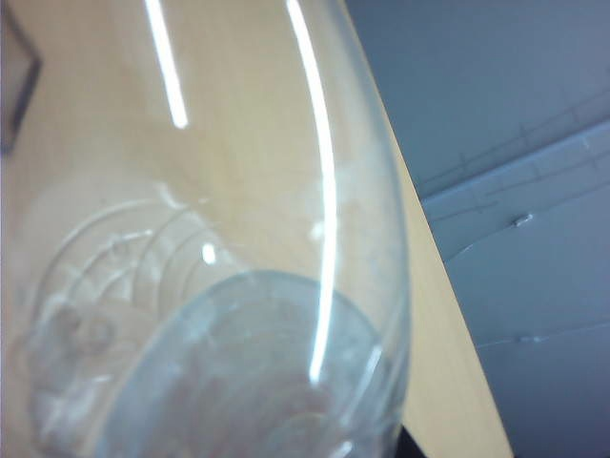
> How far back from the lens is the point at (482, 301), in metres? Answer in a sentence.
The z-distance from the camera to the point at (482, 301) is 1.662 metres.
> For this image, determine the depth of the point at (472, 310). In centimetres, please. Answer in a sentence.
The camera is separated from the point at (472, 310) by 168.2 centimetres.
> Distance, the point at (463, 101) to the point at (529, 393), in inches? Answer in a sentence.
The segment joining the point at (463, 101) and the point at (529, 393) has a length of 43.5 inches.
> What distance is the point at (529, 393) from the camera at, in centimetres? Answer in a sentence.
The camera sees the point at (529, 393) at a depth of 156.3 centimetres.
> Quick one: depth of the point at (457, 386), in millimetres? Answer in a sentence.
The point at (457, 386) appears at a camera distance of 488 millimetres.
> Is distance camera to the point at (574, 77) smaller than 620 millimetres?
no
